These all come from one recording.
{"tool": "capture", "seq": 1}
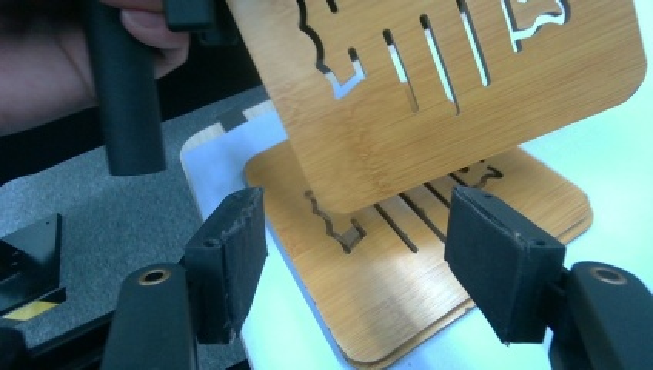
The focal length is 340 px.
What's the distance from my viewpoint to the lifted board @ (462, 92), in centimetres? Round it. approximately 14 cm
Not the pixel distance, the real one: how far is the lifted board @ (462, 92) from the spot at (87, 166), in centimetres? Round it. approximately 150 cm
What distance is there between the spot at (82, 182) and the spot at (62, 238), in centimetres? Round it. approximately 24 cm
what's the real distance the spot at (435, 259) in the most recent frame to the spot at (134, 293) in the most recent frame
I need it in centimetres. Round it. approximately 13 cm
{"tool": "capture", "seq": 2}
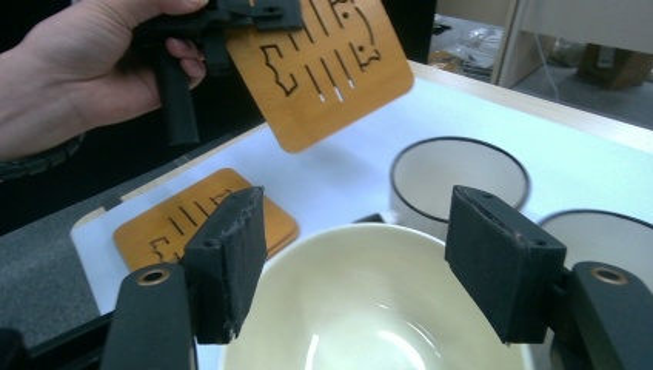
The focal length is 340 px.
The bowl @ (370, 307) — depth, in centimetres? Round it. approximately 20 cm
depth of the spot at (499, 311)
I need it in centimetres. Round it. approximately 7 cm
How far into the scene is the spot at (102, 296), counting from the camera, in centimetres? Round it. approximately 29 cm
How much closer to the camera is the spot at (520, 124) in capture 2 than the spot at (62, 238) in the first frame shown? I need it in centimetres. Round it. 66 cm
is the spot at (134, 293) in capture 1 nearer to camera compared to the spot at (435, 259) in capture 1 yes
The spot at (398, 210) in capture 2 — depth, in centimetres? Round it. approximately 22 cm
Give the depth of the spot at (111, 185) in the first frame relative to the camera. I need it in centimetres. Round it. approximately 119 cm
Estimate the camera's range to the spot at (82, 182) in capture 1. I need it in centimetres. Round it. approximately 123 cm
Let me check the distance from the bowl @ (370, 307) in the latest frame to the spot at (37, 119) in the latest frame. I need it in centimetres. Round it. approximately 24 cm
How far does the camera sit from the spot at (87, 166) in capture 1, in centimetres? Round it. approximately 128 cm
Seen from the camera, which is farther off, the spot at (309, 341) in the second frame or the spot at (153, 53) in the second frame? the spot at (153, 53) in the second frame
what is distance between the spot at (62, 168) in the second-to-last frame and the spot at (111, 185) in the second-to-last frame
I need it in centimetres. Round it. approximately 28 cm
